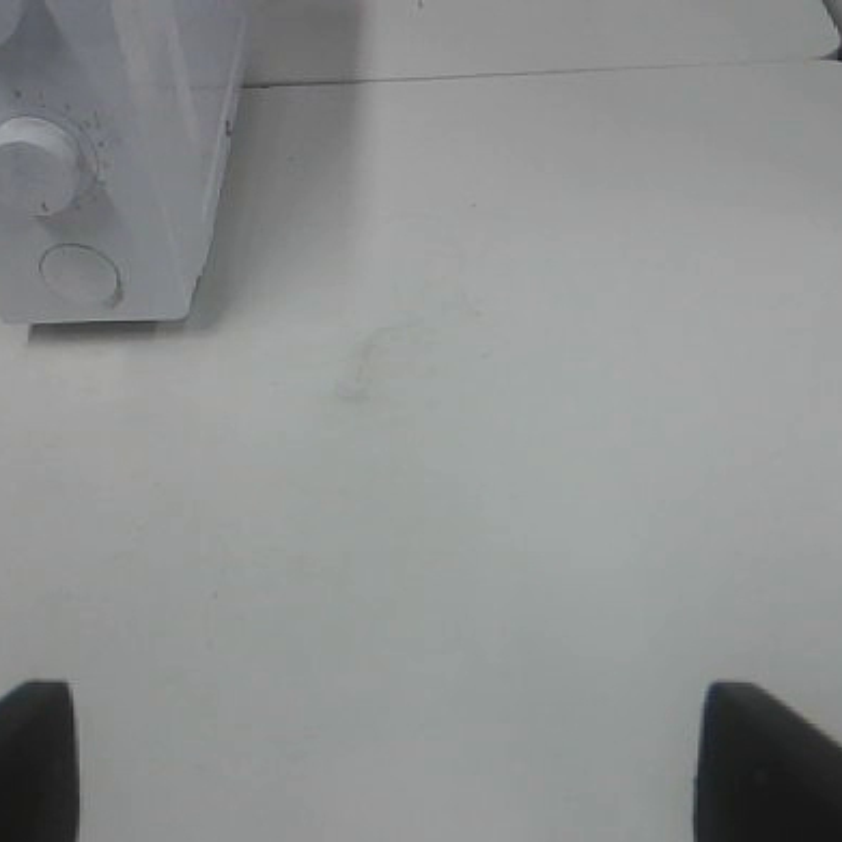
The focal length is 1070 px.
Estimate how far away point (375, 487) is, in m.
0.463
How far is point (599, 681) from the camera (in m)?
0.395
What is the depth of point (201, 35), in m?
0.555
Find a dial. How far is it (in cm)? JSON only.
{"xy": [37, 166], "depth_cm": 44.1}
